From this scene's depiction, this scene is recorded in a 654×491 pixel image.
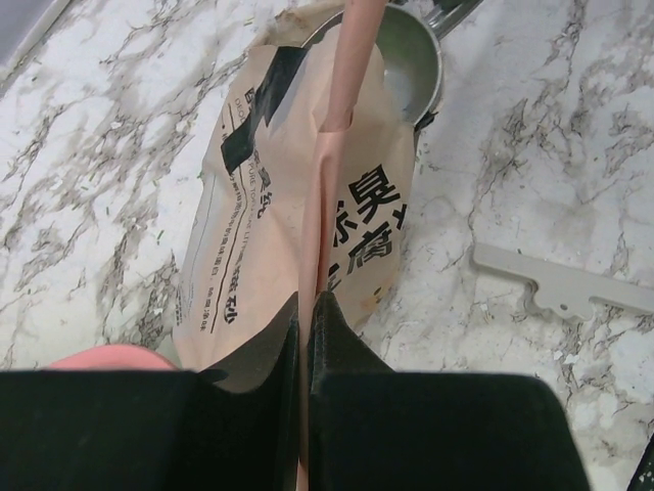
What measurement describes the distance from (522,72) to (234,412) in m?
0.430

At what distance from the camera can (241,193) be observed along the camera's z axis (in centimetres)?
19.1

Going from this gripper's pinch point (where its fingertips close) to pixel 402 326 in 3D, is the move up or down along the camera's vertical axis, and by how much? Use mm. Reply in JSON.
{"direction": "down", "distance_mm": 46}

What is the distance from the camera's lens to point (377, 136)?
0.534 feet

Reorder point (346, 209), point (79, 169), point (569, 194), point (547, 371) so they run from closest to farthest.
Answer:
1. point (346, 209)
2. point (547, 371)
3. point (569, 194)
4. point (79, 169)

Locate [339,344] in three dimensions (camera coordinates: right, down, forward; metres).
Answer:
(0.002, 0.022, 0.093)

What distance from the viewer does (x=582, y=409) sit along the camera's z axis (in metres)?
0.311

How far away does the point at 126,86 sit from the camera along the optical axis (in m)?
0.427

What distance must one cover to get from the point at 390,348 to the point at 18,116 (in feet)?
1.529

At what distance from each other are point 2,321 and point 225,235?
0.336m

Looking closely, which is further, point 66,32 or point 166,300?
point 66,32

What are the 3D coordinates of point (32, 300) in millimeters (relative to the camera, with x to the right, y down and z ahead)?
(-290, 48, 384)

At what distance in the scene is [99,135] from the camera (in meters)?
0.417

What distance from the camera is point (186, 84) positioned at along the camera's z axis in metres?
0.419

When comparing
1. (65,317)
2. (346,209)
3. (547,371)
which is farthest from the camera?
(65,317)

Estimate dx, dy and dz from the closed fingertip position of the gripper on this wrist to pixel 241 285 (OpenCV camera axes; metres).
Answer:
(-0.031, -0.004, 0.021)

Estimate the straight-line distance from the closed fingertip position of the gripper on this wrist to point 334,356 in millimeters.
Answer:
65

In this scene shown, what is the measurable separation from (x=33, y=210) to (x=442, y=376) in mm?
491

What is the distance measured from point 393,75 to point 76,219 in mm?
349

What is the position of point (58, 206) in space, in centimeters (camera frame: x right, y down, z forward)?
(-27.7, -4.6, 40.4)

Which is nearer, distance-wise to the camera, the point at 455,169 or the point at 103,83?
the point at 455,169

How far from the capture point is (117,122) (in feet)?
1.372

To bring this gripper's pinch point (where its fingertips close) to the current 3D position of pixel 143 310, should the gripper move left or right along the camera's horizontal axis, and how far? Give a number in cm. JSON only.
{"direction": "left", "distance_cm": 16.6}

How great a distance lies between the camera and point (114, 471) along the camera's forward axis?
0.094ft

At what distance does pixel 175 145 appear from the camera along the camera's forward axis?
0.404m

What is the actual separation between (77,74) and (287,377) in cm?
50.6

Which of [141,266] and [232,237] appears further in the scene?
[141,266]
